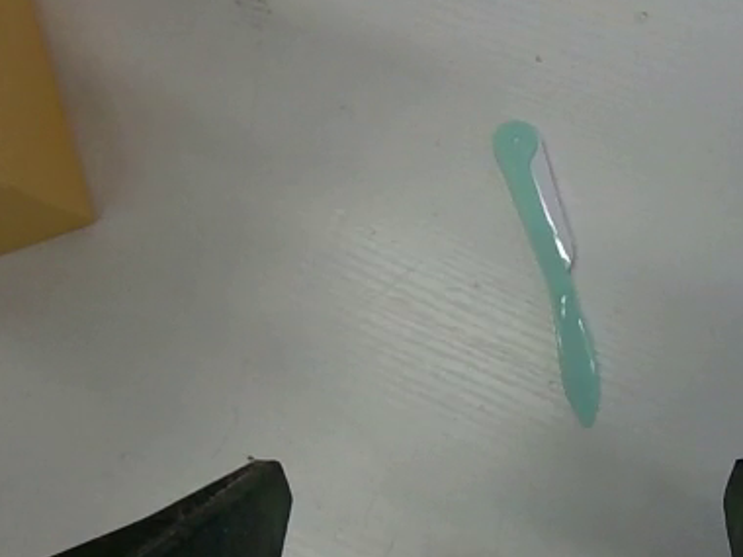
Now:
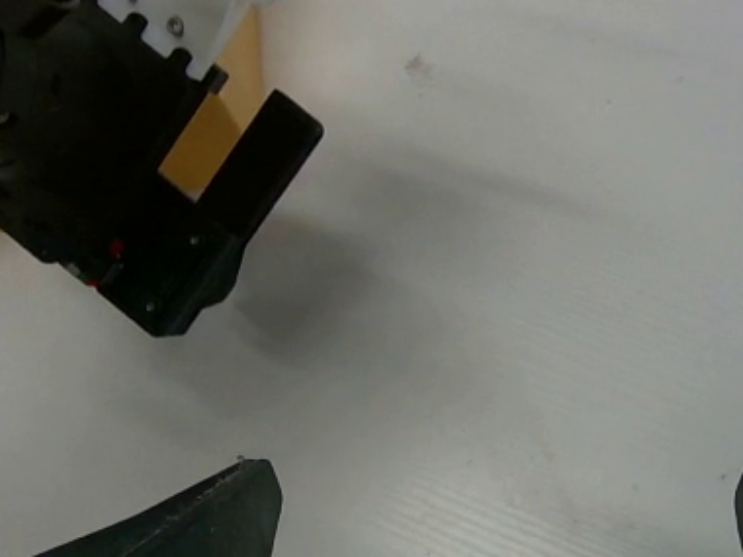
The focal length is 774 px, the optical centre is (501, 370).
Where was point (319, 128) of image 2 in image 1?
moved
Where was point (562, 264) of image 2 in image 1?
[477, 338]
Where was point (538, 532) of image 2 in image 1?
out of view
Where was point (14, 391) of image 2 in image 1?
out of view
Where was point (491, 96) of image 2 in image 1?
[365, 48]
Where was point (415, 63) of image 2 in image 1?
out of view
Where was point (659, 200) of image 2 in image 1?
[612, 233]
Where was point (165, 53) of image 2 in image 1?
moved
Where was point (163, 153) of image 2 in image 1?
moved
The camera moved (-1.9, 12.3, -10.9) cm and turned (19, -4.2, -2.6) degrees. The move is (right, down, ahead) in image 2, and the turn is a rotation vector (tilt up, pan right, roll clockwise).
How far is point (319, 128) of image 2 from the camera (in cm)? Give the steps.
Match in image 1: it moved, so can't triangulate
Estimated depth ≈ 28.0 cm
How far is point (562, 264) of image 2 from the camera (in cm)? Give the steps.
Match in image 1: (477, 338)
Lens distortion: small
Without the rotation = (477, 338) rotated by (-19, 4.2, 2.6) degrees = (530, 602)
Shift in y = 602 - 264 = 338 px
Pixels from centre = 602 - 370 = 232 px
Depth = (focal length × move down - pixels from centre × move ahead) / shift = (774 × 12.3 - 232 × (-10.9)) / 338 = (9520.2 - (-2528.8)) / 338 = 12049 / 338 = 35.6 cm
